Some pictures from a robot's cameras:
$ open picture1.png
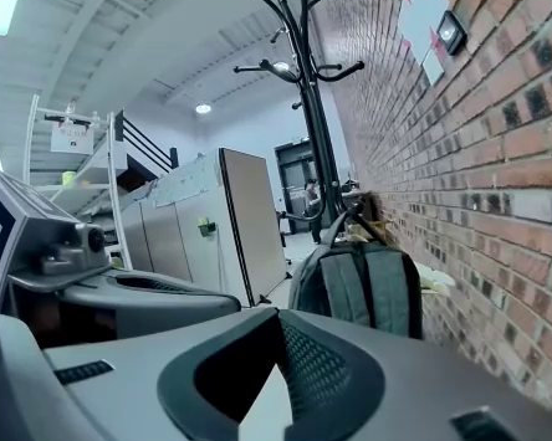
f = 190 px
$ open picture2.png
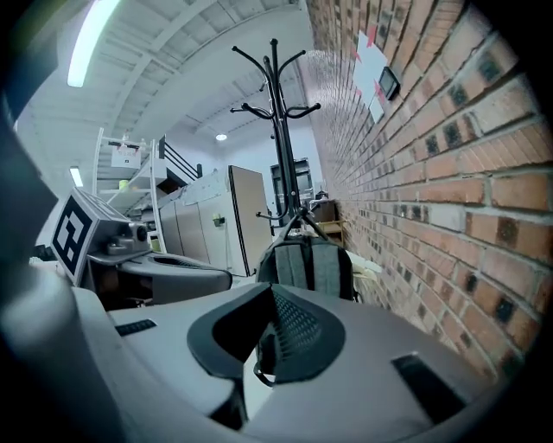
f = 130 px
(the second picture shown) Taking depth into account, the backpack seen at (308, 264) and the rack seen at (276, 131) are 41.0 centimeters apart.
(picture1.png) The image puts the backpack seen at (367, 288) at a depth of 29.8 centimeters.
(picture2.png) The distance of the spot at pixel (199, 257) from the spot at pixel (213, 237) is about 69.5 centimeters.
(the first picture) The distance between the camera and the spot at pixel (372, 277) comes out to 30.6 centimeters.
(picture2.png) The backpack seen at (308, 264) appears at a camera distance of 30.4 centimeters.
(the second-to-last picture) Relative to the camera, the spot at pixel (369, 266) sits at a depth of 31.8 centimeters.
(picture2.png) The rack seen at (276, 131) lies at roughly 37.5 centimeters from the camera.
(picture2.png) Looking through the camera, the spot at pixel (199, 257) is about 229.8 centimeters away.
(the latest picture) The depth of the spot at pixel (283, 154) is 38.1 centimeters.
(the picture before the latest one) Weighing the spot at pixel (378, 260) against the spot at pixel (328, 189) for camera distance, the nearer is the spot at pixel (378, 260).
